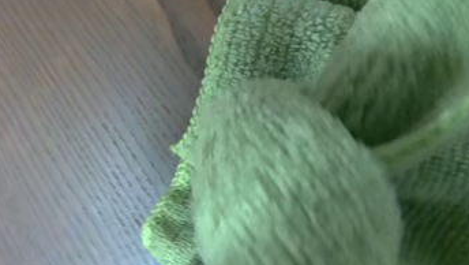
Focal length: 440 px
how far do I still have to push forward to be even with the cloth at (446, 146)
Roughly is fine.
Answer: That'd be 2 cm.
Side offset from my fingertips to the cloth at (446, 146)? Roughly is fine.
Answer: I'd say 4 cm right.
